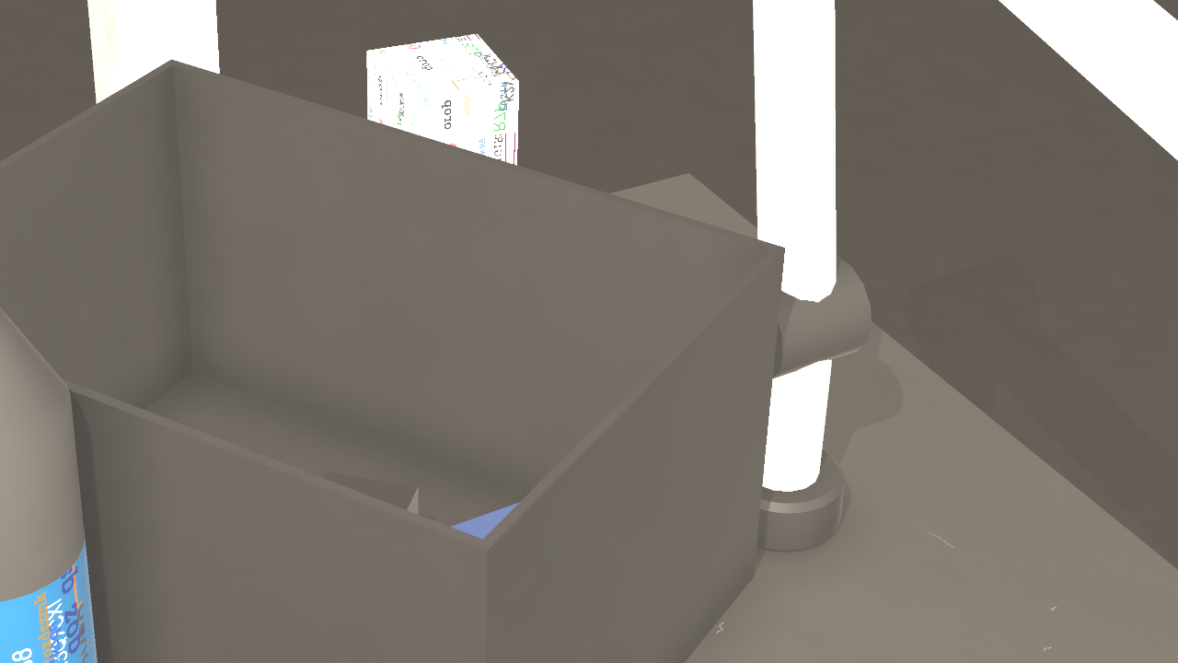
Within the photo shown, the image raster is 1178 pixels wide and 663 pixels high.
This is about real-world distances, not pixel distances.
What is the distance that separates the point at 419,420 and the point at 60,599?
0.365 m

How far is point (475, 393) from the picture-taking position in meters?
1.379

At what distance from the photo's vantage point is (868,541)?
1377mm

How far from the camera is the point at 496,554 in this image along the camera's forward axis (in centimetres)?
101.3

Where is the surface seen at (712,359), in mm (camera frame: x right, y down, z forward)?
(62, 14, 1179)

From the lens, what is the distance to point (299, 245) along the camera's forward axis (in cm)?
139.4

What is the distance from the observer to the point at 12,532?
41.18 inches

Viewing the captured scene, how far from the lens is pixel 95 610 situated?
116.2 centimetres

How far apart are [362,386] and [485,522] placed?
0.476ft

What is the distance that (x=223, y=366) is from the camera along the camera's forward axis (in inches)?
58.16

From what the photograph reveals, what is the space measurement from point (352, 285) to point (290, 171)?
77 millimetres

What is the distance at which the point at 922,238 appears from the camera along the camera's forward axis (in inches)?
131.33

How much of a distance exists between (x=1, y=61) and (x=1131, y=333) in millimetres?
1795

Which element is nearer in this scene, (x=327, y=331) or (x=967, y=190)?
(x=327, y=331)

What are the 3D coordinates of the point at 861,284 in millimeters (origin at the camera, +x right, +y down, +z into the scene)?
(152, -26, 1307)

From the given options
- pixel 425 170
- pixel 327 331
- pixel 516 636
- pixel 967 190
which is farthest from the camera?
pixel 967 190

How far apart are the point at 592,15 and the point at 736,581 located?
2.684m

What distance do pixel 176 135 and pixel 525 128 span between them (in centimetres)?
218.4

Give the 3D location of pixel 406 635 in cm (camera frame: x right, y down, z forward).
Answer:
(-8.2, 13.7, 105.5)

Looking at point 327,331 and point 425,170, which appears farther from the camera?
point 327,331

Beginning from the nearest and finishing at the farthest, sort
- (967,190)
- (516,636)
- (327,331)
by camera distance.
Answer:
(516,636)
(327,331)
(967,190)

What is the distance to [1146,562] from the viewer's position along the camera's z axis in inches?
53.96

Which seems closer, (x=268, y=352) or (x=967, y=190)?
(x=268, y=352)
